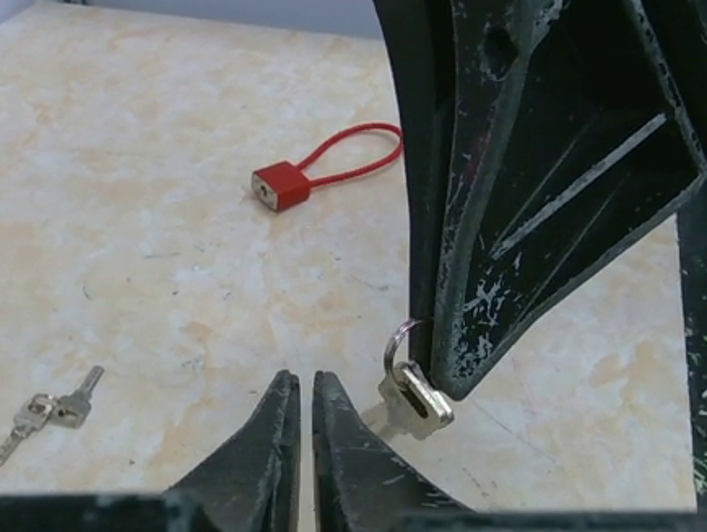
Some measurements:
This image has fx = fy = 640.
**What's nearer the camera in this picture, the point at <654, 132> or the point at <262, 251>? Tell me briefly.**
The point at <654, 132>, it seems.

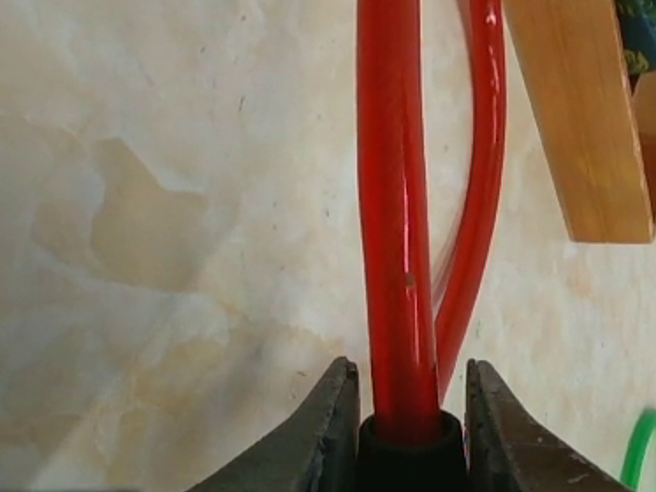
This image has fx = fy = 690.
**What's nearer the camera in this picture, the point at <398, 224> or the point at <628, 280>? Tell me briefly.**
The point at <398, 224>, it seems.

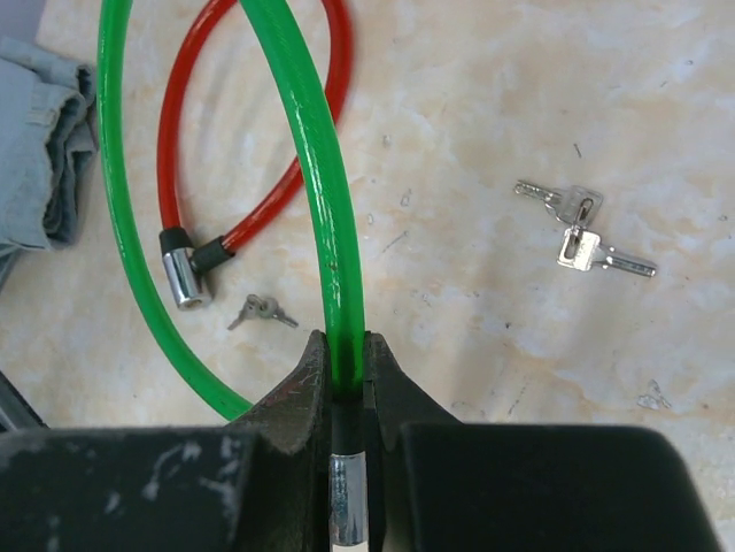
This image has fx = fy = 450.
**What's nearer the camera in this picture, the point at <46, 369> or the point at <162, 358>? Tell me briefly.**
The point at <162, 358>, it seems.

